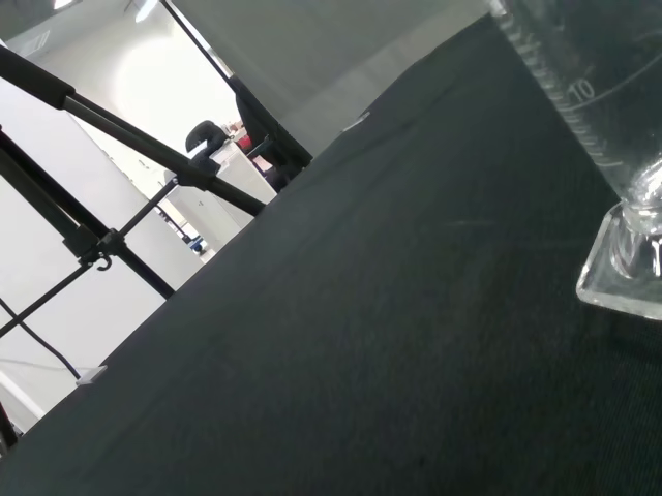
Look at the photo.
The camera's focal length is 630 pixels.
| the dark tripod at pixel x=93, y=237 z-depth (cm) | 79.7 |
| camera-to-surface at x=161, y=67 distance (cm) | 645.3 |
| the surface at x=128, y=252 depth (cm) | 97.9 |
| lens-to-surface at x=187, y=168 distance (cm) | 71.3 |
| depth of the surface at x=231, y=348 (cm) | 34.1 |
